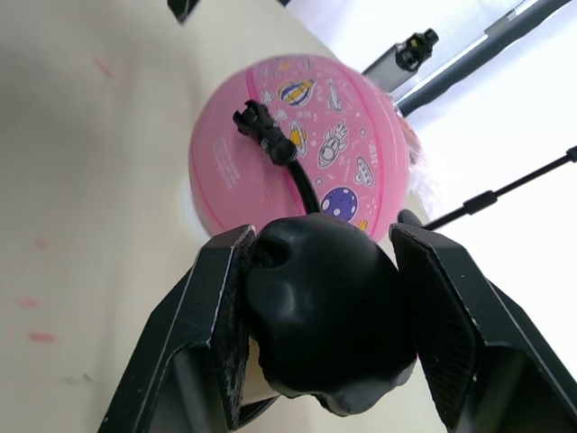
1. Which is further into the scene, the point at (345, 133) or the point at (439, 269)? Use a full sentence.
Seen from the camera, of the point at (345, 133) and the point at (439, 269) the further one is the point at (345, 133).
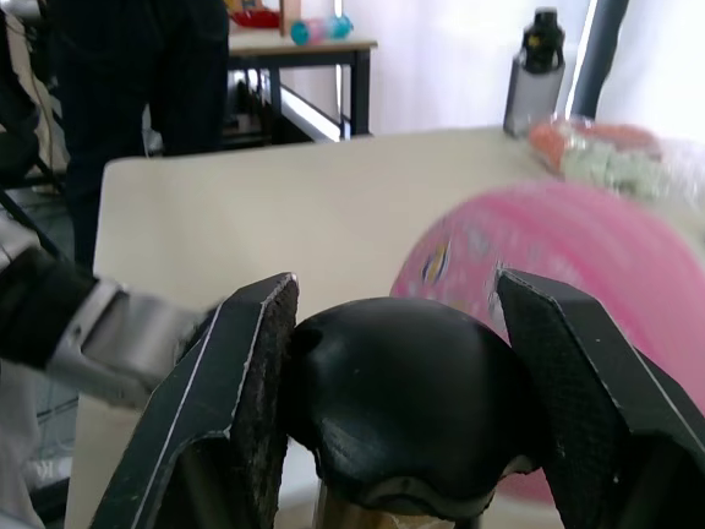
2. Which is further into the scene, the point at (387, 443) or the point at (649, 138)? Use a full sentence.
Seen from the camera, of the point at (387, 443) and the point at (649, 138) the further one is the point at (649, 138).
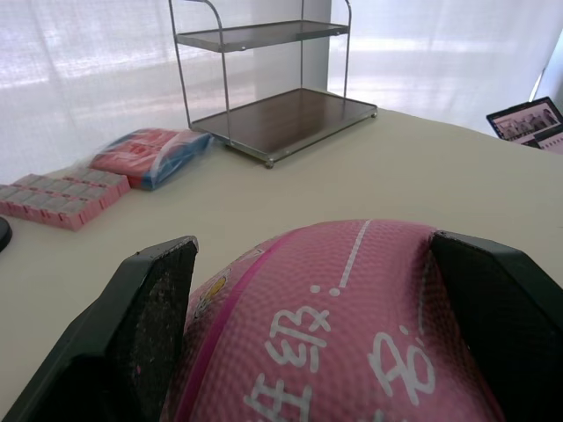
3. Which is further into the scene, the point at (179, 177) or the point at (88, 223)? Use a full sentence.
Seen from the camera, of the point at (179, 177) and the point at (88, 223) the further one is the point at (179, 177).
